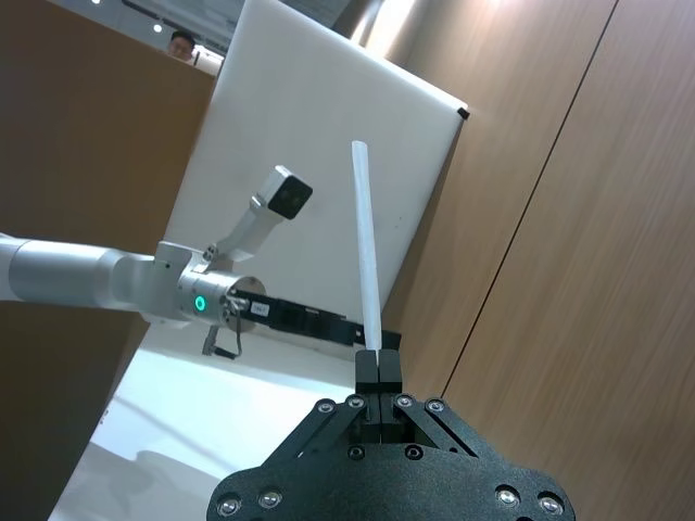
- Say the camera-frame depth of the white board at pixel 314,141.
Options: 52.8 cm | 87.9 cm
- 87.9 cm
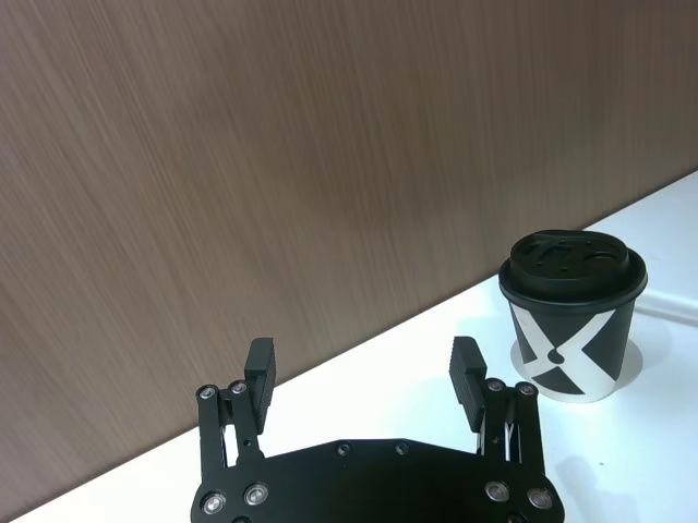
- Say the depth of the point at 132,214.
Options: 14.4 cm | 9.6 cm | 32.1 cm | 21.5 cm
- 32.1 cm
